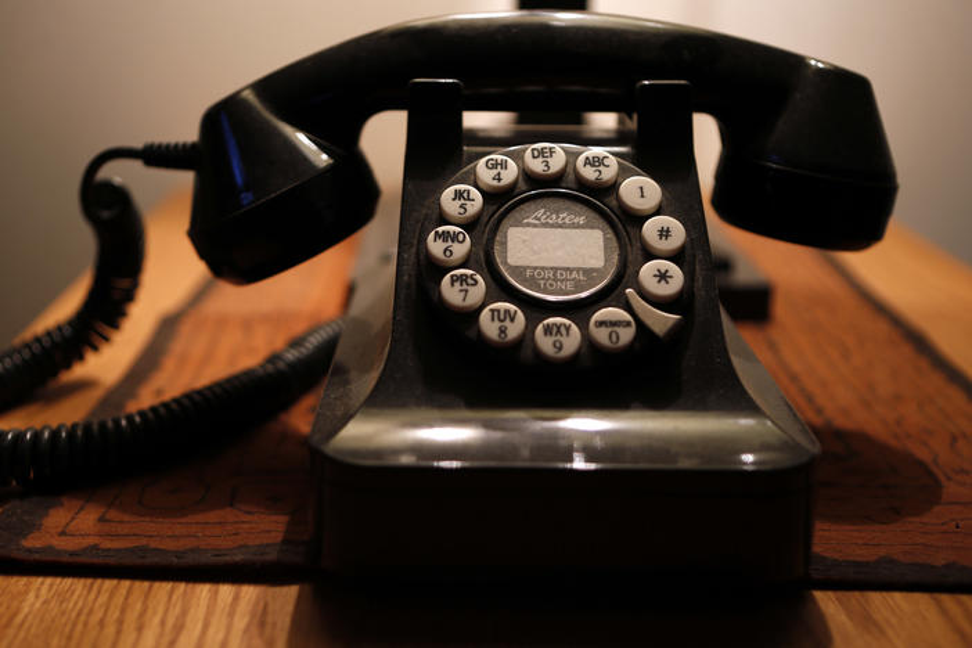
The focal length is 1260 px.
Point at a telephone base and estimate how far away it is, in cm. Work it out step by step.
Location: (557, 500)
Opposite edges: (324, 492), (806, 500)
Size in pixels = sqrt((806 - 324)^2 + (500 - 492)^2) = 482 px
Physical size ≈ 13.2 cm
Depth = focal length * physical size / size in pixels = 1260 * 13.2 / 482 = 34.5 cm
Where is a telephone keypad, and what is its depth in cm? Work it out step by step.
Location: (555, 256)
Opposite edges: (428, 223), (683, 287)
Size in pixels = sqrt((683 - 428)^2 + (287 - 223)^2) = 263 px
Physical size ≈ 8.1 cm
Depth = focal length * physical size / size in pixels = 1260 * 8.1 / 263 = 38.8 cm
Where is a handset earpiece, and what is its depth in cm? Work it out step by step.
Location: (272, 191)
Opposite edges: (197, 173), (370, 218)
Size in pixels = sqrt((370 - 197)^2 + (218 - 173)^2) = 179 px
Physical size ≈ 6.1 cm
Depth = focal length * physical size / size in pixels = 1260 * 6.1 / 179 = 42.9 cm
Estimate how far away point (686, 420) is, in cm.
36.1
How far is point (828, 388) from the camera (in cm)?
50.9
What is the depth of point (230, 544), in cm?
38.3
